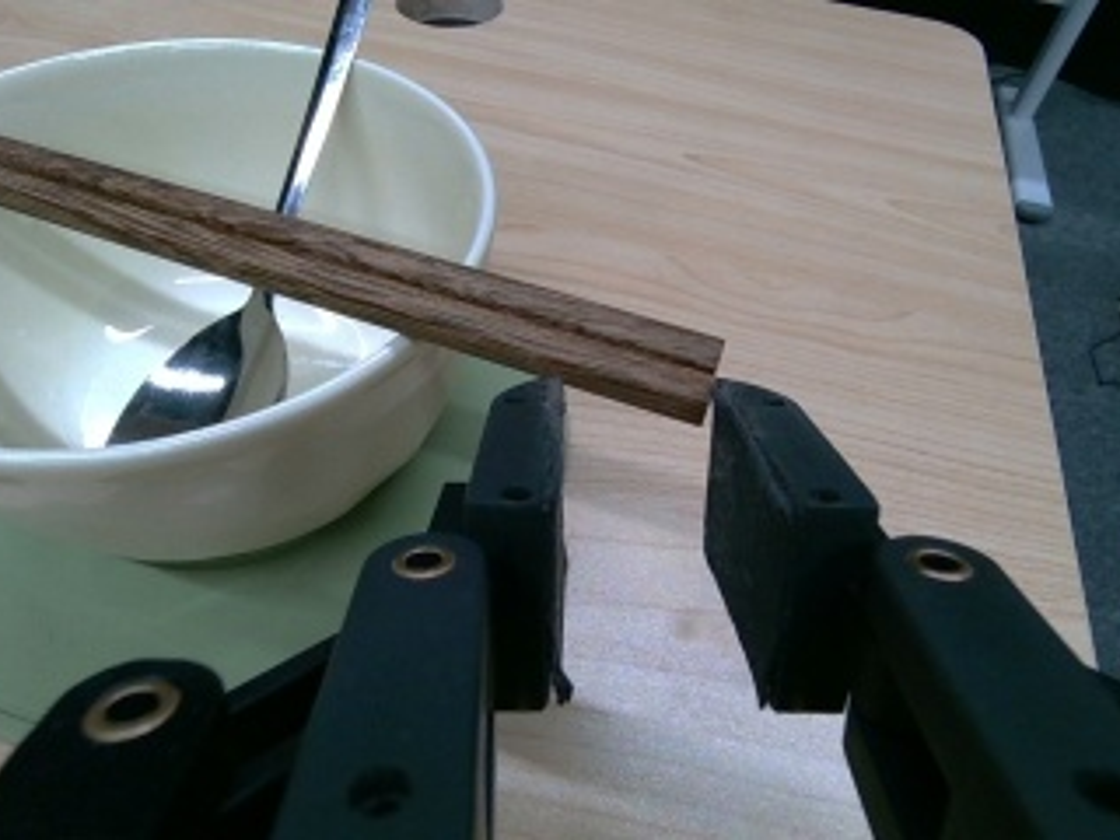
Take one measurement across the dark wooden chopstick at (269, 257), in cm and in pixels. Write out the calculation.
Actual size ~ 1.0 cm
Edges: (261, 286), (281, 219)
Apparent size = sqrt((281 - 261)**2 + (286 - 219)**2) = 70 px
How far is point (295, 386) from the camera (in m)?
0.19
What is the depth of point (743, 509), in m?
0.09
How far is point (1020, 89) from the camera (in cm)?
153.9
